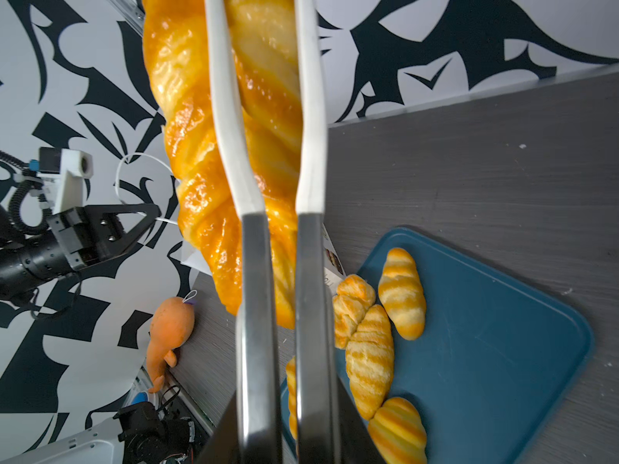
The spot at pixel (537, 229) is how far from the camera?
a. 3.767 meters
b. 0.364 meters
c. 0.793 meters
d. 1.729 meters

b. 0.364 meters

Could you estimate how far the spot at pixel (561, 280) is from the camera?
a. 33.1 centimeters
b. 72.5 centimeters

a. 33.1 centimeters

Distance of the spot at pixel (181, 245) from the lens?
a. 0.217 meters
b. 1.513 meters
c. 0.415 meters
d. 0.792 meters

d. 0.792 meters

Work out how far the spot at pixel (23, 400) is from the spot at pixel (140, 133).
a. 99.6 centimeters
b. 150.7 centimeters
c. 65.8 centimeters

c. 65.8 centimeters

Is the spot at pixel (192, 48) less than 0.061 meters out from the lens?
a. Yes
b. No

b. No

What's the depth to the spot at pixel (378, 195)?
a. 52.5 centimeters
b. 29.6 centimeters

a. 52.5 centimeters

